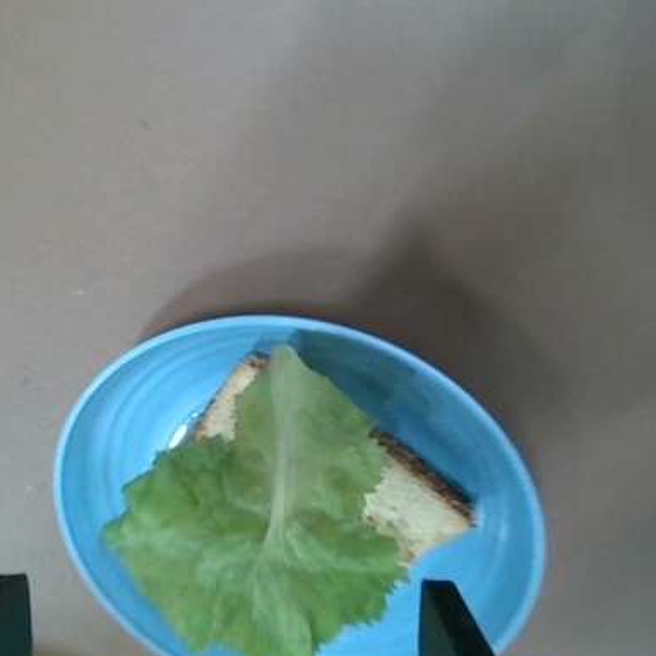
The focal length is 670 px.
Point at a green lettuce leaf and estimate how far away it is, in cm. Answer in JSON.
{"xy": [242, 536], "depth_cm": 26.2}
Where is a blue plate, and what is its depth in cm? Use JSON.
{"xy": [143, 401], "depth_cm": 27.3}
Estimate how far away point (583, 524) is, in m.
0.265
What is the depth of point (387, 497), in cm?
25.7
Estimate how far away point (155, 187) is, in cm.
24.3
